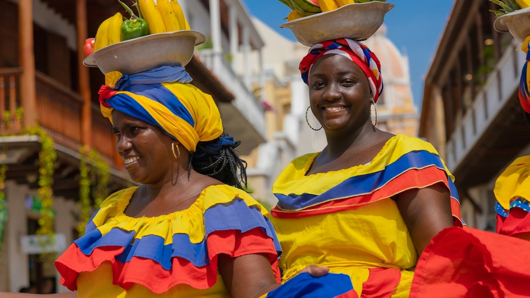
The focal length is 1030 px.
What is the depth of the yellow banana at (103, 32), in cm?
439.1
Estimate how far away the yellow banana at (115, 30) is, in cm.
434.8
